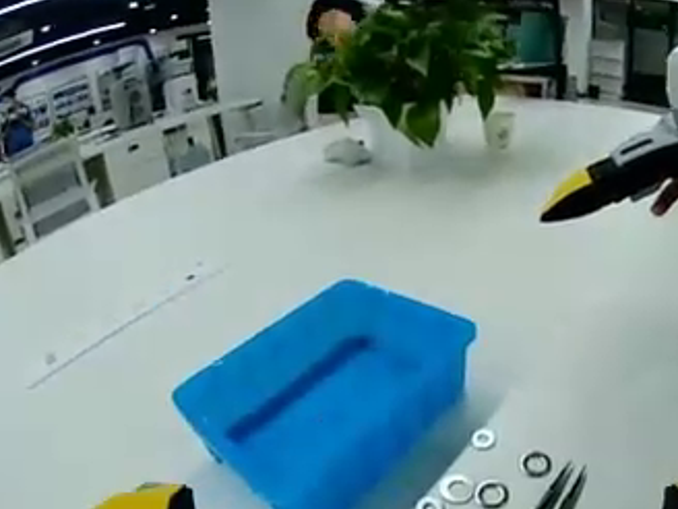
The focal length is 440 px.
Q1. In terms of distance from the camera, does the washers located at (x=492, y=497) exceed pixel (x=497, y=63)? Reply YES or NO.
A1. NO

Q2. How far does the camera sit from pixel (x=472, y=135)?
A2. 102.3 centimetres

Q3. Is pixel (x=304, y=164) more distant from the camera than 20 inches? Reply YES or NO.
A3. YES

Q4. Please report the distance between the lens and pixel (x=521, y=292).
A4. 38.1 centimetres

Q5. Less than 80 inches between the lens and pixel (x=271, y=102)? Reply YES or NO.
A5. NO

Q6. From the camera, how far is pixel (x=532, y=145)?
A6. 89.1 centimetres

